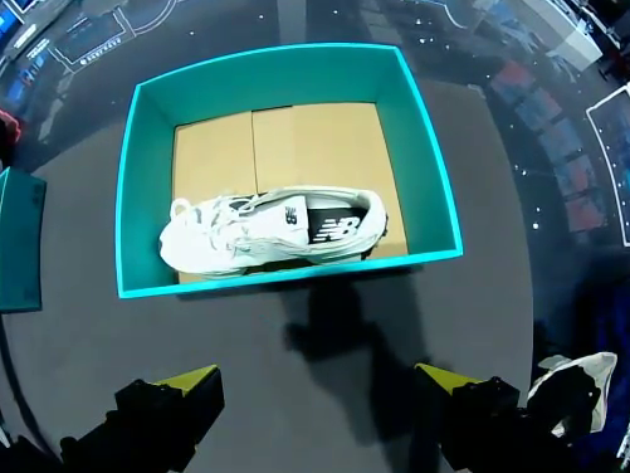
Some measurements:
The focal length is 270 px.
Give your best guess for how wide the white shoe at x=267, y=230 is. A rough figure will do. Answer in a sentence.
The white shoe at x=267, y=230 measures 8cm across.

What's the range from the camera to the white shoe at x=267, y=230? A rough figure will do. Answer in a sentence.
Seen from the camera, the white shoe at x=267, y=230 lies at a depth of 28cm.

